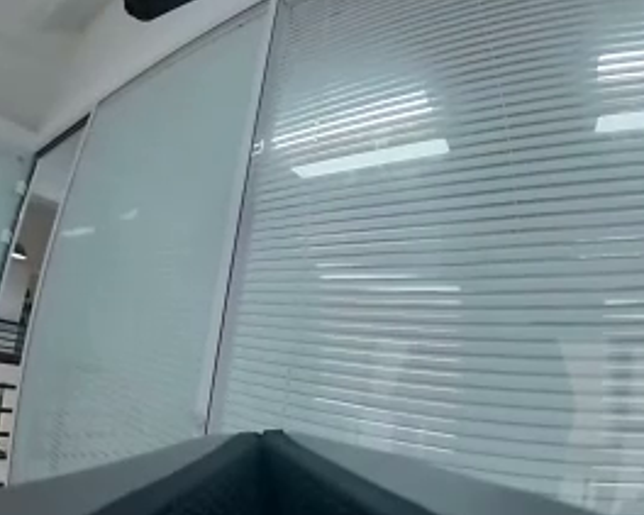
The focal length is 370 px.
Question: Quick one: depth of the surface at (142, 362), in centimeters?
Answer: 83.3 centimeters

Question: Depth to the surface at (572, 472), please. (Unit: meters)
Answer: 0.416 meters

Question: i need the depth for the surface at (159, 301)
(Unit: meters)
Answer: 0.859 meters

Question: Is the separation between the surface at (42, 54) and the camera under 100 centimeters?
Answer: no

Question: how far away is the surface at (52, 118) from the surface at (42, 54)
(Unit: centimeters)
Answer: 63.8 centimeters

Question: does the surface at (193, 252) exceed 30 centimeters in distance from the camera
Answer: yes

